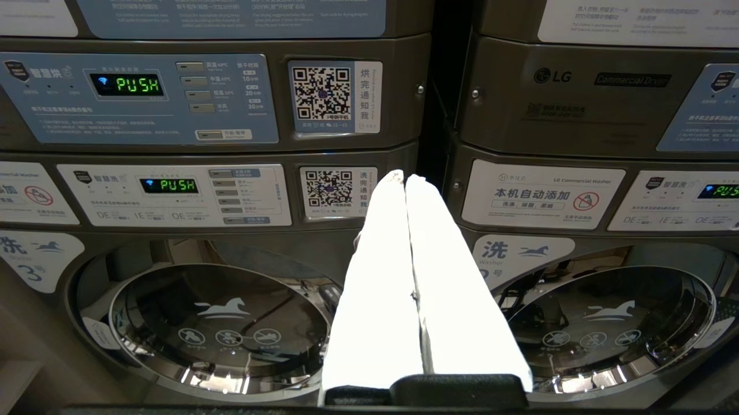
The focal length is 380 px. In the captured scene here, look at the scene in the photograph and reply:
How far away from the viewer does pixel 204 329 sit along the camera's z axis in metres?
0.74

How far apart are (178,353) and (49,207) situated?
0.41 meters

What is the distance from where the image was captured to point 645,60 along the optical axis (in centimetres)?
38.4

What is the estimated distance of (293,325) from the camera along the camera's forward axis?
729 millimetres

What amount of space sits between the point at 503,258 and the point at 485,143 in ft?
0.69

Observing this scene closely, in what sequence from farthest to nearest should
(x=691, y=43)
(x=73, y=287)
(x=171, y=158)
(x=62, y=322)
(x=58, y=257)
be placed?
1. (x=62, y=322)
2. (x=73, y=287)
3. (x=58, y=257)
4. (x=171, y=158)
5. (x=691, y=43)

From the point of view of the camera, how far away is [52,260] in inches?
23.65

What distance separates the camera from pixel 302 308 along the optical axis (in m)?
0.69

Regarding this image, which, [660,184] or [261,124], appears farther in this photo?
[660,184]

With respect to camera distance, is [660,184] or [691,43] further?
[660,184]

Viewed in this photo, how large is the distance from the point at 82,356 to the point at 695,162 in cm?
117.8

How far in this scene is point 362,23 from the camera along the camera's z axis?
1.215 feet

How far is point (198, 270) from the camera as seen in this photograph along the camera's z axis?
62.8 centimetres

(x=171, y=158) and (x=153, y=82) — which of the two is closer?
(x=153, y=82)

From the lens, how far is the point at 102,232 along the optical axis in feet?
1.79

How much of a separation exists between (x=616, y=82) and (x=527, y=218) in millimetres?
202

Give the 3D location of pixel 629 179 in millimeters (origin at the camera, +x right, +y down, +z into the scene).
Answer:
(332, -41, 487)

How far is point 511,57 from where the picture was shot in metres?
0.40

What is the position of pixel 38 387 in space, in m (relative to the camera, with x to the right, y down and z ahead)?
(-0.800, 0.425, 0.911)

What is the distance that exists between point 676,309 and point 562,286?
0.847 ft

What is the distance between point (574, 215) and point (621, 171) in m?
0.08

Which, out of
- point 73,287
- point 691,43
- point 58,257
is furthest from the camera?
point 73,287

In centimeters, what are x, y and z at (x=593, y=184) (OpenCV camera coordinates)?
(28.9, -3.5, 49.2)
